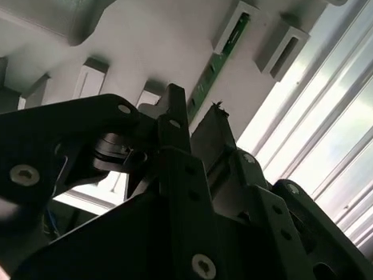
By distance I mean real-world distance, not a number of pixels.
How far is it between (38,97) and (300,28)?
0.650 feet

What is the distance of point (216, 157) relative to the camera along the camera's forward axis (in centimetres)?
13.1

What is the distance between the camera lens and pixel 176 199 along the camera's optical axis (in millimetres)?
78

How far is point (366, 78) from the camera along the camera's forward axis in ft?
0.812

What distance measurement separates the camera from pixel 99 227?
0.228 feet

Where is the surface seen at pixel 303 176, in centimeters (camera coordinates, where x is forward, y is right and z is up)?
(30.0, 10.8, -3.4)

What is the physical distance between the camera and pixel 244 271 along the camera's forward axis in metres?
0.076

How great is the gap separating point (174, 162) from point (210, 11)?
0.156 metres

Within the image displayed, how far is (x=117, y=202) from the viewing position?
0.322 meters

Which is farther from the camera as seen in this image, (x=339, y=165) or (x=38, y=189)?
(x=339, y=165)

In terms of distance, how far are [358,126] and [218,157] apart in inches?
7.59

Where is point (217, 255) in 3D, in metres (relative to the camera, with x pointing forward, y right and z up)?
(0.069, 0.006, -0.024)

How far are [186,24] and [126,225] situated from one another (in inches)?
6.95

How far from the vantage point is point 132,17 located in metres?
0.215

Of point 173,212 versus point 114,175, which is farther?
point 114,175

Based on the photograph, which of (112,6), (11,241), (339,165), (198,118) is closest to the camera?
(11,241)

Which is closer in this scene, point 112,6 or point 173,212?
point 173,212

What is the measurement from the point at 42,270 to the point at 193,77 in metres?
0.199

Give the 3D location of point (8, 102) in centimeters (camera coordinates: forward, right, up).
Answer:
(23.6, -13.7, 2.9)

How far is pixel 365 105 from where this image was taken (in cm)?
26.0

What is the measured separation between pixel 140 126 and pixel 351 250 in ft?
0.257

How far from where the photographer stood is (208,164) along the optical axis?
13.1cm

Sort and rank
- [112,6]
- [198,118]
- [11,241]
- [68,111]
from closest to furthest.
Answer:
[11,241]
[68,111]
[112,6]
[198,118]
